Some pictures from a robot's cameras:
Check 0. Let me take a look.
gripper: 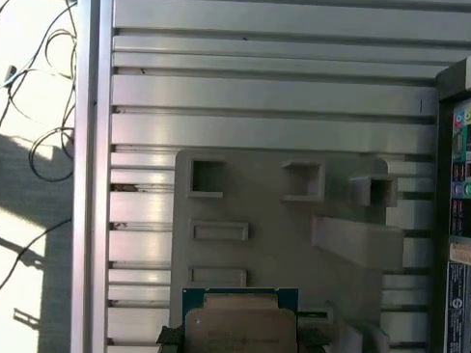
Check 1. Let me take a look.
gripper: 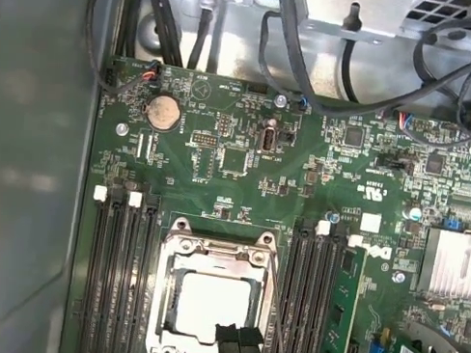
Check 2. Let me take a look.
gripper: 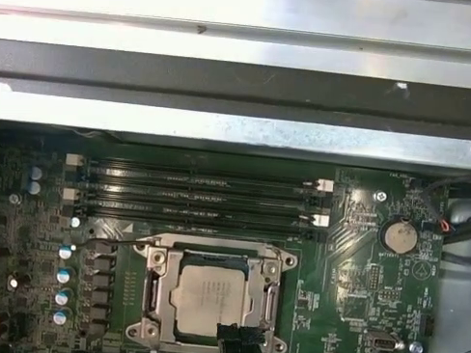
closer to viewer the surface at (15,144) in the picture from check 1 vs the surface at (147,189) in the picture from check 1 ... The surface at (15,144) in the picture from check 1
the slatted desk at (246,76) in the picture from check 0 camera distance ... 15.8 inches
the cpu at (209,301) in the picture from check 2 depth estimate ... 9.2 inches
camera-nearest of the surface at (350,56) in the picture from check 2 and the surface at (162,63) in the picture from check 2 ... The surface at (162,63) in the picture from check 2
